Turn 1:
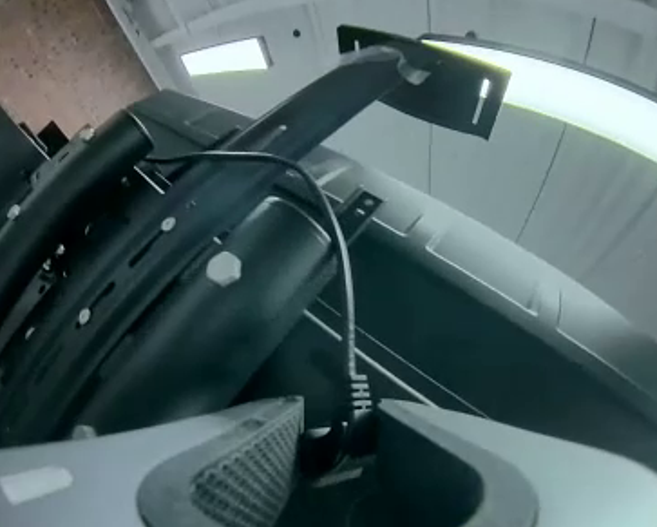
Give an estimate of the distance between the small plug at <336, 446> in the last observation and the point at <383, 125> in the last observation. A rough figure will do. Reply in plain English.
Going straight from the small plug at <336, 446> in the last observation to the point at <383, 125> in the last observation covers 76 inches.
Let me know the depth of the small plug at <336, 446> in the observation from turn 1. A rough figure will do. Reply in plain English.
From the lens, the small plug at <336, 446> in the observation from turn 1 is about 4 inches away.
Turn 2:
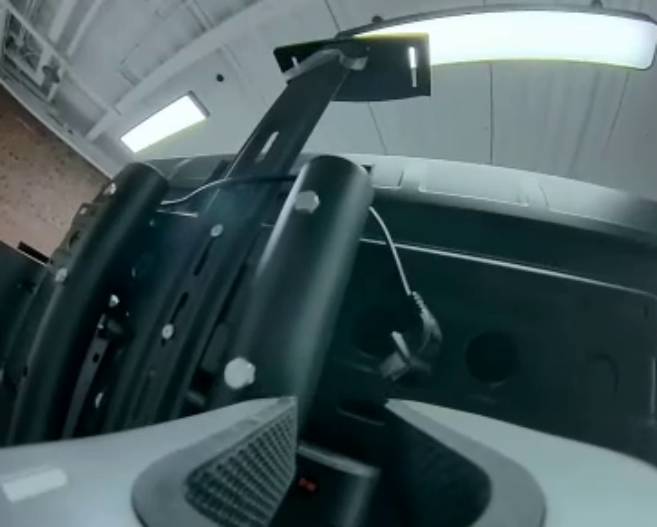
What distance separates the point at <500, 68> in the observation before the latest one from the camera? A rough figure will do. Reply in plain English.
Along the camera's viewing axis, the point at <500, 68> in the observation before the latest one is 10 inches out.
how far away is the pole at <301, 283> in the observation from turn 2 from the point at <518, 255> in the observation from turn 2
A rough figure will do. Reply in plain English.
Between the point at <518, 255> in the observation from turn 2 and the pole at <301, 283> in the observation from turn 2, the distance is 9 inches.
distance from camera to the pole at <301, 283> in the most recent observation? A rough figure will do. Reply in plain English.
The camera is separated from the pole at <301, 283> in the most recent observation by 5 inches.
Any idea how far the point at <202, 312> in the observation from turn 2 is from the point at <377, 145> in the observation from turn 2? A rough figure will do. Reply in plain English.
The actual distance between the point at <202, 312> in the observation from turn 2 and the point at <377, 145> in the observation from turn 2 is close to 74 inches.
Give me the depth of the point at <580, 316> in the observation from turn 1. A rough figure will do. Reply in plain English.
From the lens, the point at <580, 316> in the observation from turn 1 is about 9 inches away.
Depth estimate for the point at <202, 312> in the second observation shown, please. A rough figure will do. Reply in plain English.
The point at <202, 312> in the second observation shown appears at a camera distance of 7 inches.
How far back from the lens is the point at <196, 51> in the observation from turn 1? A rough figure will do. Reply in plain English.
The range from the camera to the point at <196, 51> in the observation from turn 1 is 66 inches.
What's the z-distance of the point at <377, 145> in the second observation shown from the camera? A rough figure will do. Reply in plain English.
Along the camera's viewing axis, the point at <377, 145> in the second observation shown is 71 inches out.
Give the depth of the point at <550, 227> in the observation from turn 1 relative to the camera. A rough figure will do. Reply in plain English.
The z-distance from the camera to the point at <550, 227> in the observation from turn 1 is 53 inches.
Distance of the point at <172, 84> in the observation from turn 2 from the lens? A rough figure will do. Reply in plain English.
From where the picture was taken, the point at <172, 84> in the observation from turn 2 is about 68 inches away.
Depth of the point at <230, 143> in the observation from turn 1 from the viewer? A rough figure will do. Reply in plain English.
The camera sees the point at <230, 143> in the observation from turn 1 at a depth of 8 inches.
